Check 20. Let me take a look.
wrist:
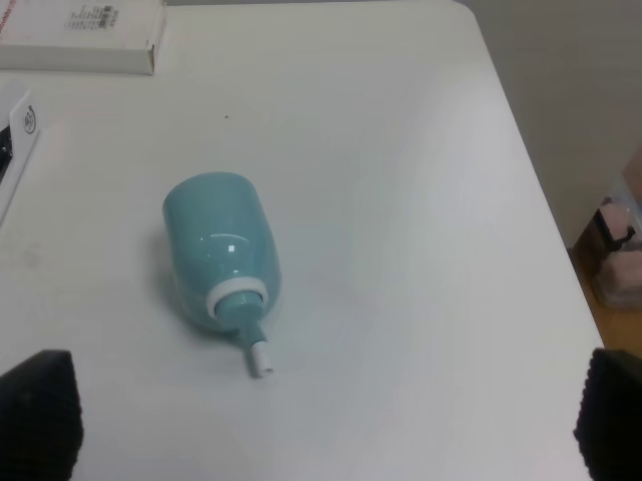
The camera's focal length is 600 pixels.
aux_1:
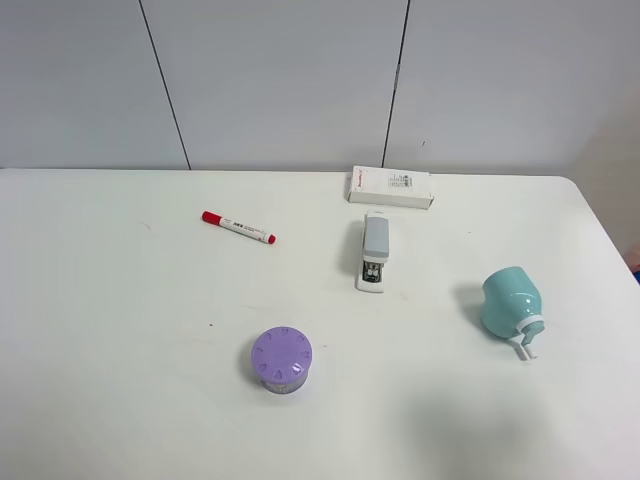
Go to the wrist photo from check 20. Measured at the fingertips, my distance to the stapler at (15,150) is 0.433m.
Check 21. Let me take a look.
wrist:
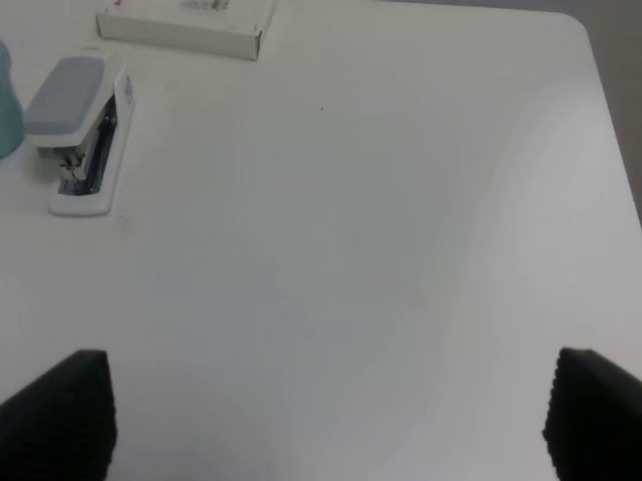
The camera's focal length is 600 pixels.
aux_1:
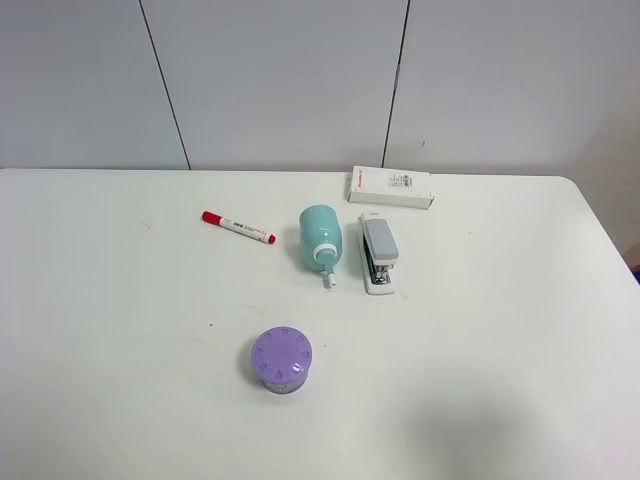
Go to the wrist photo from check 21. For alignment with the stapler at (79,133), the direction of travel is left.
